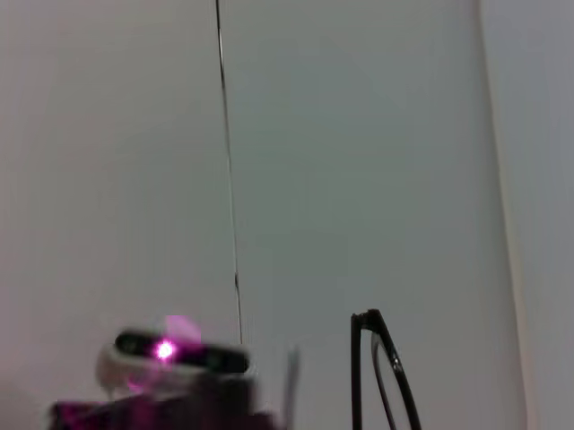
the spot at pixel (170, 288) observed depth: 0.74 m
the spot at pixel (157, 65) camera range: 0.78 m
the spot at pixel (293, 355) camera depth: 0.75 m
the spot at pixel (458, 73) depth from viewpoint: 0.82 m
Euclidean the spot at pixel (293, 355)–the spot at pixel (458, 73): 0.48 m
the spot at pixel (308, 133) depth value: 0.79 m
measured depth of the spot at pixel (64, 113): 0.76 m
